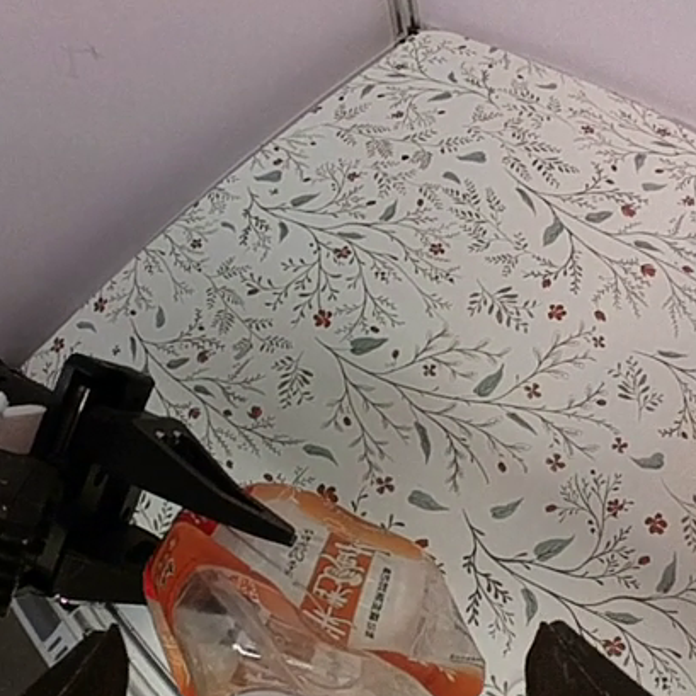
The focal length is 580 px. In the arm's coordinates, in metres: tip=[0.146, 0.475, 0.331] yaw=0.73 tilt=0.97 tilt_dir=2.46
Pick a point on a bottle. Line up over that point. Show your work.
Bottle: pixel (322, 652)
Going straight down, the gripper lands at: (373, 659)
Offset right in the picture ≈ -0.013 m
Offset up in the picture ≈ 0.002 m
Picture right, in the arm's axes = (cos(yaw), sin(yaw)) = (cos(0.73), sin(0.73)) = (0.745, 0.667)
Picture up, in the arm's axes = (-sin(yaw), cos(yaw)) = (-0.667, 0.745)
Move = offset right × picture right + offset up × picture up = -0.013 × (0.745, 0.667) + 0.002 × (-0.667, 0.745) = (-0.011, -0.007) m
Target = tip + move = (0.146, 0.475) + (-0.011, -0.007) = (0.135, 0.468) m
Distance to move = √((-0.011)² + (-0.007)²) = 0.013 m
Lined up before the move (within 0.02 m)? 0.013 < 0.02, so yes
